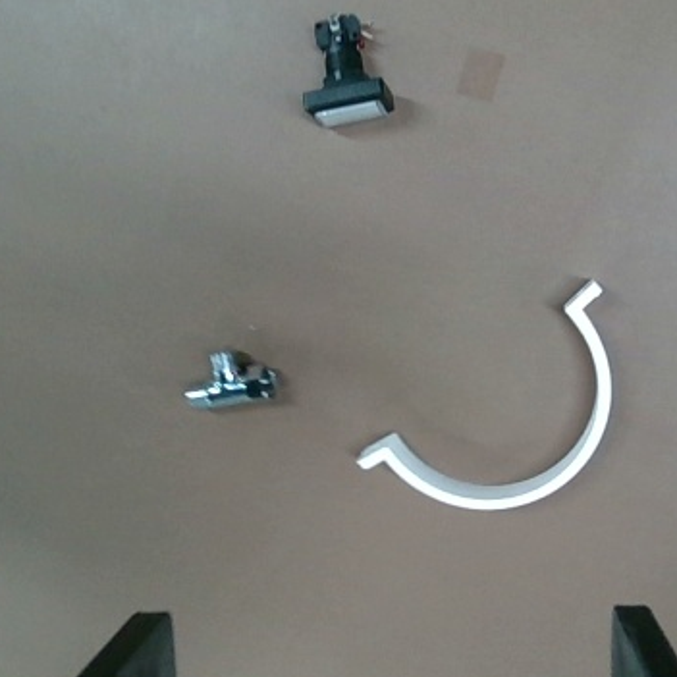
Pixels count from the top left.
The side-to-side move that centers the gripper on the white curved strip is 0.024 meters left.
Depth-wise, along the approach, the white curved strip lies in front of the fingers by 0.328 meters.
